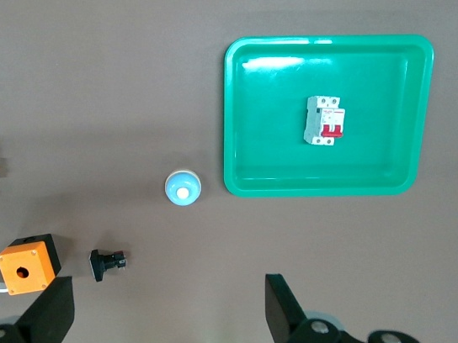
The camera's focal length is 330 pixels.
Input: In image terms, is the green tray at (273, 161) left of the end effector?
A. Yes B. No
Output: B
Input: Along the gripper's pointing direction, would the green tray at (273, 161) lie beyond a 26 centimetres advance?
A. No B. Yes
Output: B
